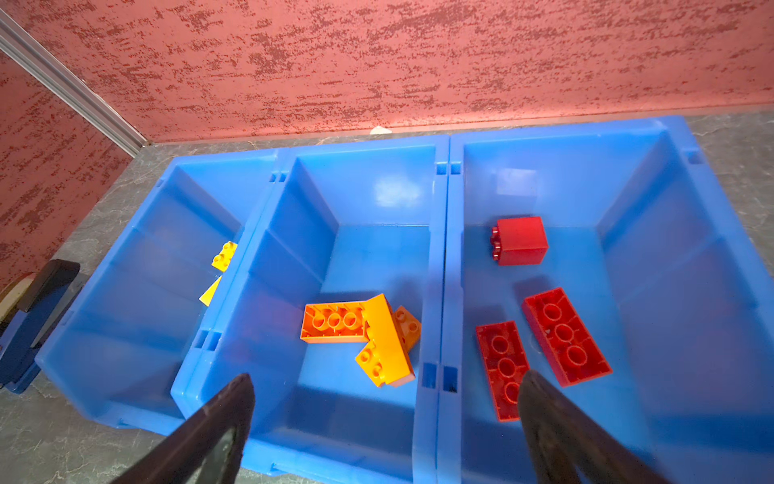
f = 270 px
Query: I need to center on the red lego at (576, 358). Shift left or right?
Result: Right
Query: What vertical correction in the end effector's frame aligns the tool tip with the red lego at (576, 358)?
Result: Down 85 millimeters
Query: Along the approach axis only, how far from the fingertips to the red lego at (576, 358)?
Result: 82 millimeters
